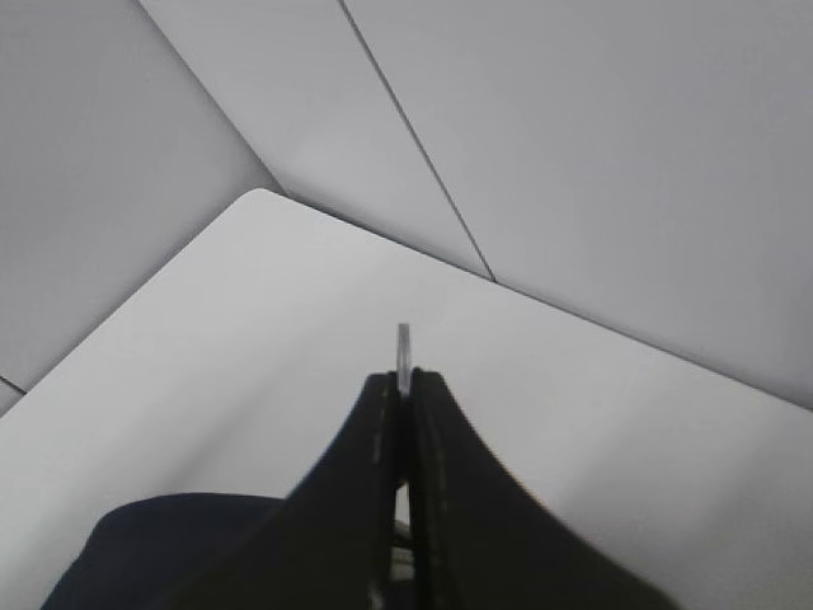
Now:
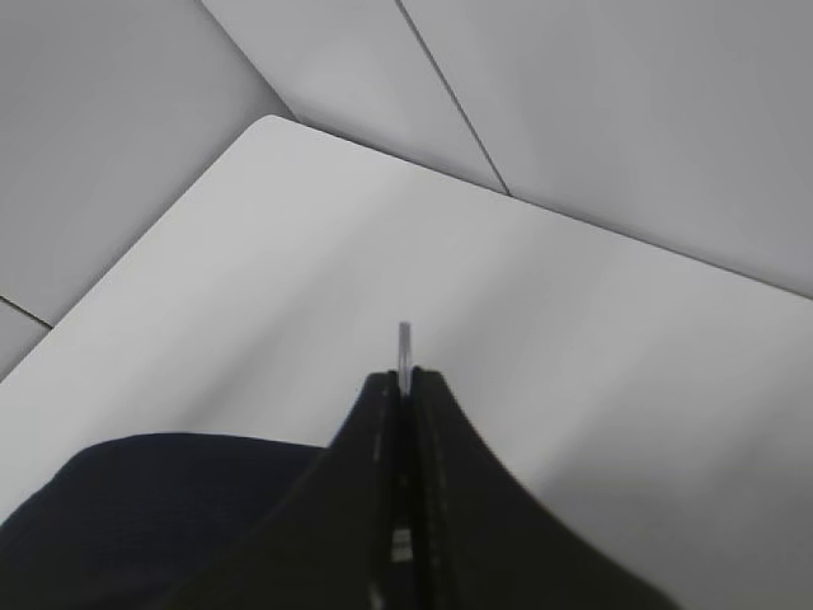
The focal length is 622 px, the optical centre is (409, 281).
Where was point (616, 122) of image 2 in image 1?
[593, 227]
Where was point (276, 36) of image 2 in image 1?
[271, 119]
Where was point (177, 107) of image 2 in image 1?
[168, 178]
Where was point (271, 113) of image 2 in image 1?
[260, 187]
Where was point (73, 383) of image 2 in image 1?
[45, 451]
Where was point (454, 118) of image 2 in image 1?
[441, 207]
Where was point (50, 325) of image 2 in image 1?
[23, 391]
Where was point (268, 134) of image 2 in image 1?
[256, 206]
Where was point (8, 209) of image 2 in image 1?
out of view
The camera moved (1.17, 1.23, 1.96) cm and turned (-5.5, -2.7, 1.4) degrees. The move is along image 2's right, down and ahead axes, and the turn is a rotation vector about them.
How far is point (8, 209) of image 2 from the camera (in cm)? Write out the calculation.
Same point in image 1: out of view, so can't triangulate
Estimated depth ≈ 63.9 cm
